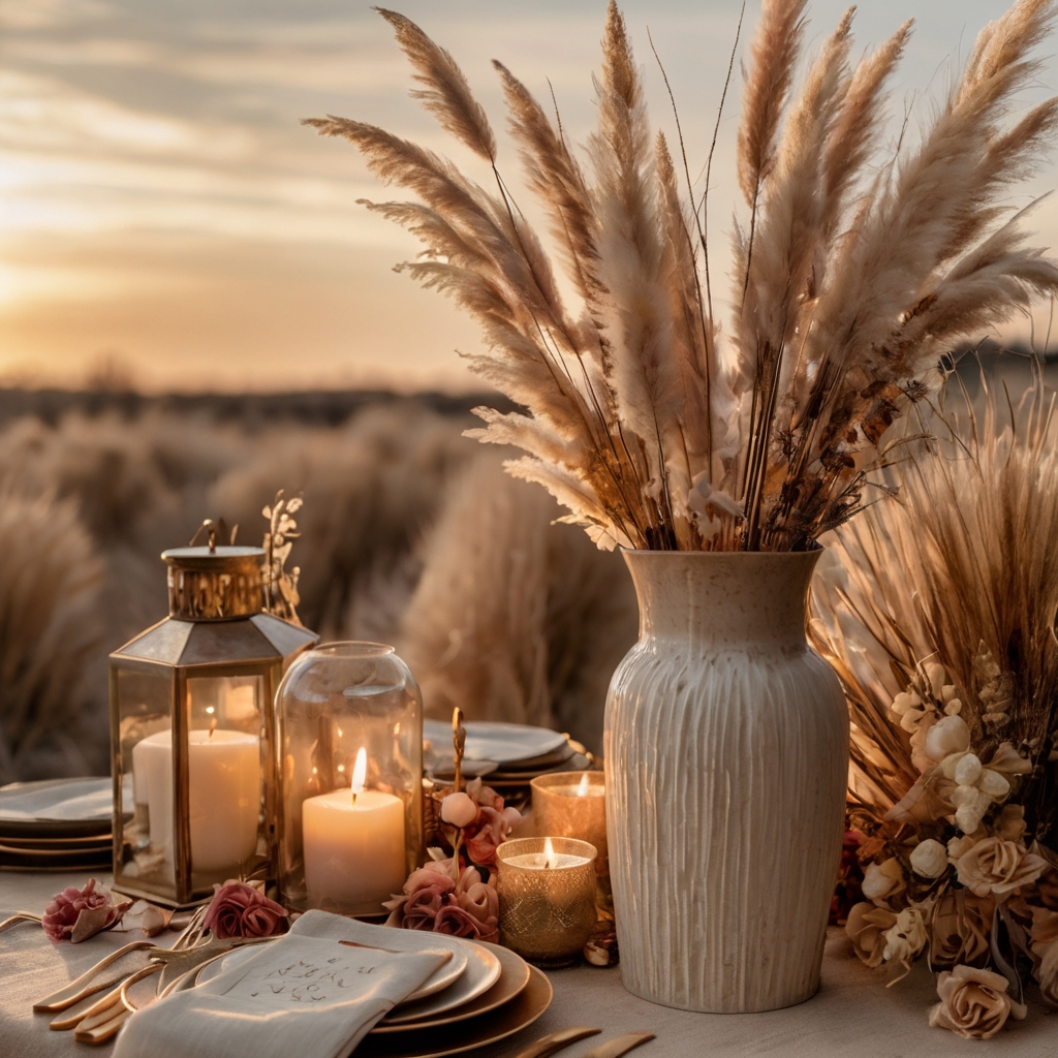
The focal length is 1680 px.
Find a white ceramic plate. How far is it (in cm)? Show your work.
Pixel: (390, 943)
Edges: (199, 971), (497, 967)
Span in the image = sqrt((497 - 199)^2 + (971 - 967)^2) = 298 px
Real span ≈ 19.5 cm
Distance = focal length * real span / span in the image = 1680 * 19.5 / 298 = 109.9 cm
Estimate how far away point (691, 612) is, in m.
1.151
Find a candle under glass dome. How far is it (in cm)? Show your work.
Pixel: (348, 778)
Edges: (344, 913), (352, 643)
Span in the image = sqrt((352 - 344)^2 + (913 - 643)^2) = 270 px
Real span ≈ 21.0 cm
Distance = focal length * real span / span in the image = 1680 * 21.0 / 270 = 130.7 cm
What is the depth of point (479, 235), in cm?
115.9
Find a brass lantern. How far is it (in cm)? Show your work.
Pixel: (199, 730)
Edges: (174, 905), (224, 549)
Span in the image = sqrt((224 - 174)^2 + (905 - 549)^2) = 359 px
Real span ≈ 28.4 cm
Distance = focal length * real span / span in the image = 1680 * 28.4 / 359 = 132.9 cm
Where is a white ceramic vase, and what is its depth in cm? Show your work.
Pixel: (722, 783)
Edges: (722, 555), (722, 1012)
Span in the image = 1012 - 555 = 457 px
Real span ≈ 31.0 cm
Distance = focal length * real span / span in the image = 1680 * 31.0 / 457 = 114.0 cm
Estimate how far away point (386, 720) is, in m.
1.316
